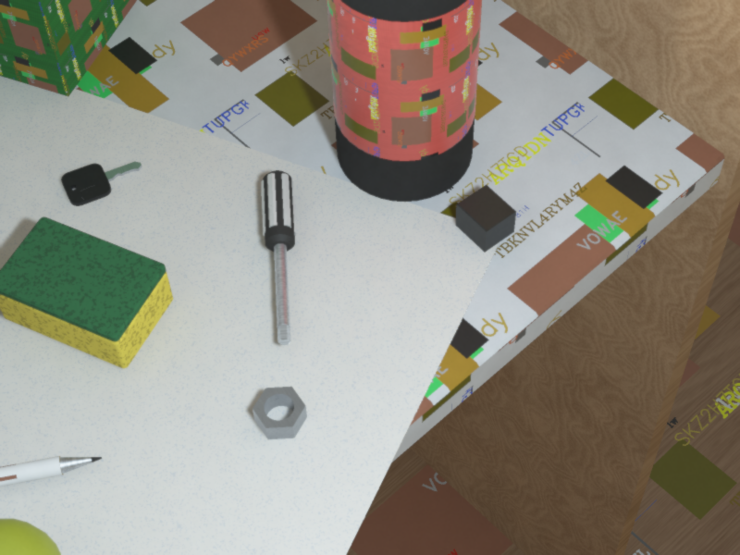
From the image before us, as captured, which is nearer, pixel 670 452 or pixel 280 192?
pixel 280 192

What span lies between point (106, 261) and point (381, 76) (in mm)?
191

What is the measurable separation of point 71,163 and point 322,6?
21.3cm

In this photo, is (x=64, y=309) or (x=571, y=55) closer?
(x=64, y=309)

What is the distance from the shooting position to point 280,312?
2.571ft

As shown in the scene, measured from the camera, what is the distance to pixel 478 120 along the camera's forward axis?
884 millimetres

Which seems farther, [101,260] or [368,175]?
[368,175]

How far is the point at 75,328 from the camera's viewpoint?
764 millimetres

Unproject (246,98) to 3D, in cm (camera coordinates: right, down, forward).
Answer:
(-8.2, -12.0, 89.9)

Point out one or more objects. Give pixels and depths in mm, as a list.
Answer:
- key (92, 181): 856 mm
- screwdriver (279, 239): 810 mm

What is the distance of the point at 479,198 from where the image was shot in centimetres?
81.7

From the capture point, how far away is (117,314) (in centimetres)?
75.8

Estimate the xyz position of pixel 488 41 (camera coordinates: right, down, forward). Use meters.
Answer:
(0.082, -0.162, 0.925)

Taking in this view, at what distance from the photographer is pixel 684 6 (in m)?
0.809

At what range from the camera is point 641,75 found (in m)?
0.879

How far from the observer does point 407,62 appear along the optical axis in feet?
2.438

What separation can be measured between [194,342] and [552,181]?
0.248 m

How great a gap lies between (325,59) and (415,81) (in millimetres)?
176
